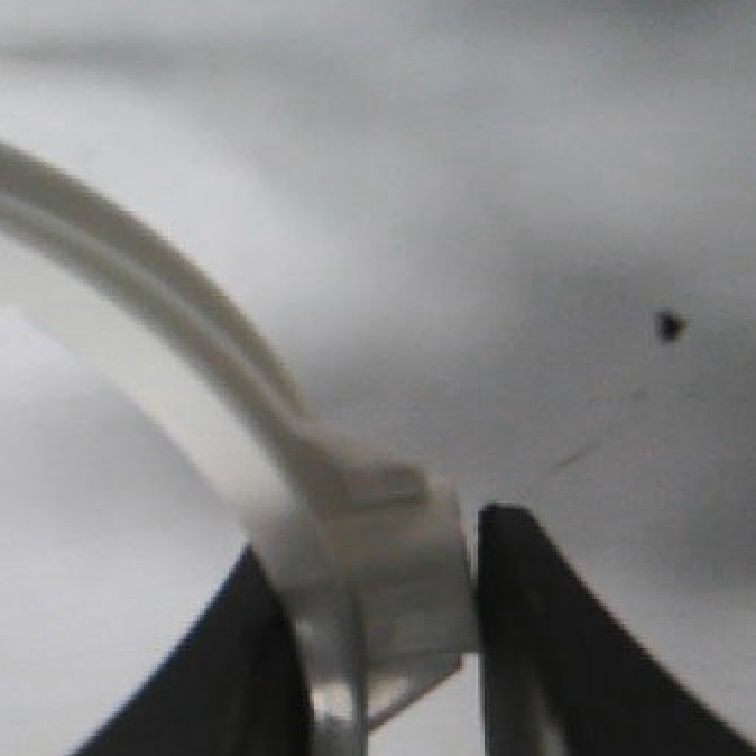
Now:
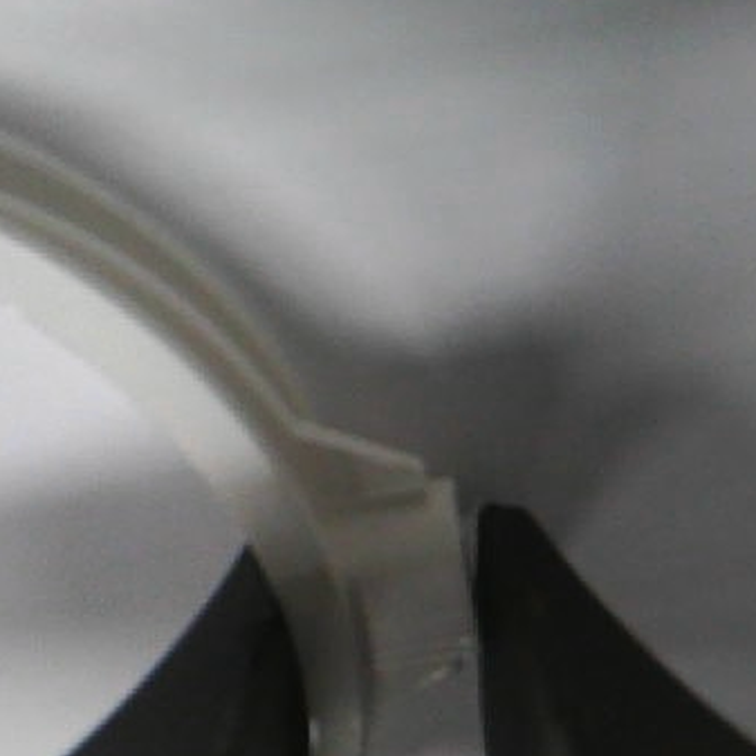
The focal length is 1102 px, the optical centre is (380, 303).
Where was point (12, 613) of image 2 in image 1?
out of view
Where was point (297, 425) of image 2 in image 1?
moved
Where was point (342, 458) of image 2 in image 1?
moved
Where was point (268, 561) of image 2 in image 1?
on the gripper
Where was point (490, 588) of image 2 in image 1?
on the gripper
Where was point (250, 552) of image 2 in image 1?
on the gripper
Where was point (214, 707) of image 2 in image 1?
on the gripper
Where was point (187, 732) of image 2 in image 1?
on the gripper
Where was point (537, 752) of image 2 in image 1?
on the gripper
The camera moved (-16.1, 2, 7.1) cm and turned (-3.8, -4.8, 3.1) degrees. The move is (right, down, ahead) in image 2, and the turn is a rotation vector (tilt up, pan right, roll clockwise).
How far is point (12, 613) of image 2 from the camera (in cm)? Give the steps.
Same point in image 1: out of view, so can't triangulate
Depth by eye ~ 13.0 cm
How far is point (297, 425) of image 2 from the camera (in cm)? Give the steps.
Same point in image 1: it moved, so can't triangulate
Depth by eye ~ 10.6 cm
